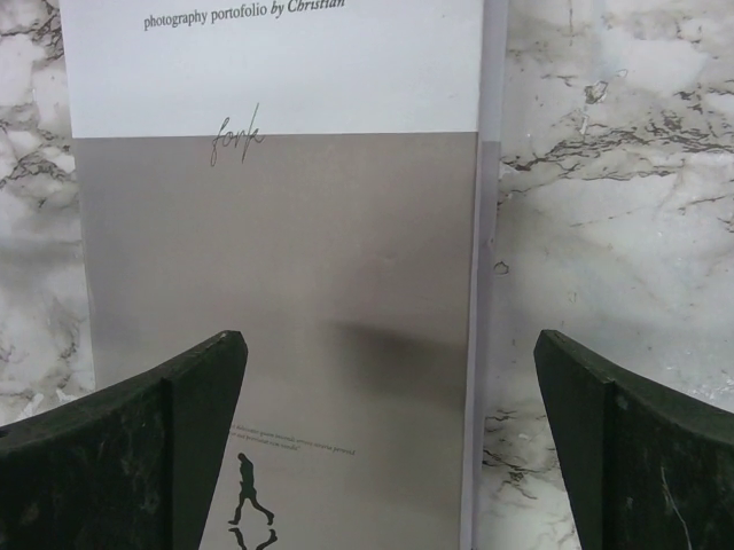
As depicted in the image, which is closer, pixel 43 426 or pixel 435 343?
pixel 43 426

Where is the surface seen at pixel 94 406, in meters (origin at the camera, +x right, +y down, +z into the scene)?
(-0.049, 0.024, 0.093)

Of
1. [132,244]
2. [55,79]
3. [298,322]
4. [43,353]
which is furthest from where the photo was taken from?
[43,353]

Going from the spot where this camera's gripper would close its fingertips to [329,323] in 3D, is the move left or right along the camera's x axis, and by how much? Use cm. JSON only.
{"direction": "left", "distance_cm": 1.9}

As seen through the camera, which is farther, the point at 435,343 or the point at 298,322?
the point at 298,322

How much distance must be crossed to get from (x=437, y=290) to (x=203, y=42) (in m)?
0.123

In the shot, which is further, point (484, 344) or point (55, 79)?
point (55, 79)

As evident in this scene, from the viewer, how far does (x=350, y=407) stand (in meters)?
0.183

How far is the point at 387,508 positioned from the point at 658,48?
19.0 centimetres

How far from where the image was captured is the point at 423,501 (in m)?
0.178

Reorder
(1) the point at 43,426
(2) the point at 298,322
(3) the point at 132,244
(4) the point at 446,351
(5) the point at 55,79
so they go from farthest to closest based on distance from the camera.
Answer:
1. (5) the point at 55,79
2. (3) the point at 132,244
3. (2) the point at 298,322
4. (4) the point at 446,351
5. (1) the point at 43,426

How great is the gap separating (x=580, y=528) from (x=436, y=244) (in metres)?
0.088

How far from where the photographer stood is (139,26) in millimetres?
196

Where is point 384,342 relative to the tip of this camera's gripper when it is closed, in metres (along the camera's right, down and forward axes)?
(0.000, 0.004, 0.024)

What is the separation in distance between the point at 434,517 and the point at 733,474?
13.8cm

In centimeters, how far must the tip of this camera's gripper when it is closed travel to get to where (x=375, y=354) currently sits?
2.8

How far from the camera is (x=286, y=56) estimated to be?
171 mm

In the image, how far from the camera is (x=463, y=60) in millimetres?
147

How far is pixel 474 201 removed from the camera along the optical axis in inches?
5.98

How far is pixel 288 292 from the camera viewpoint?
18.5 cm

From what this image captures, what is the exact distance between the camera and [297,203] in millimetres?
177

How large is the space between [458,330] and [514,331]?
0.142 ft

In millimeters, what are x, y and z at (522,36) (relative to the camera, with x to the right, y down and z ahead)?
(57, -88, 178)

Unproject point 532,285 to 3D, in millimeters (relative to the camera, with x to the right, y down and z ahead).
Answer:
(64, 4, 188)

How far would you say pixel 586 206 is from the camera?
0.578 feet

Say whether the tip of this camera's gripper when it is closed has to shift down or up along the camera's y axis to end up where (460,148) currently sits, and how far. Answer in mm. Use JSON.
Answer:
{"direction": "up", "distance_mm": 58}

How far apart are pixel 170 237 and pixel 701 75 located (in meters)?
0.202
